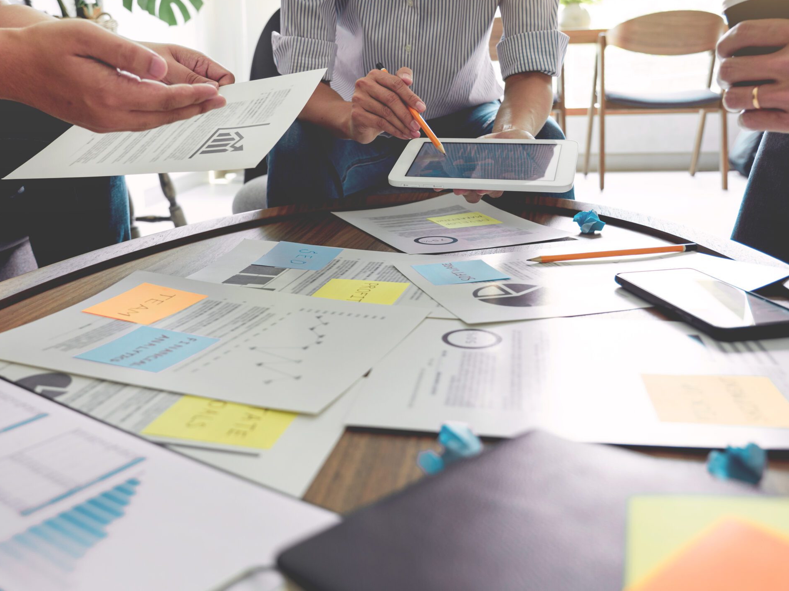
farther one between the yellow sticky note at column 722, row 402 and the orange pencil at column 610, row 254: The orange pencil.
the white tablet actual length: 19.7 centimetres.
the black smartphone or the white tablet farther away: The white tablet.
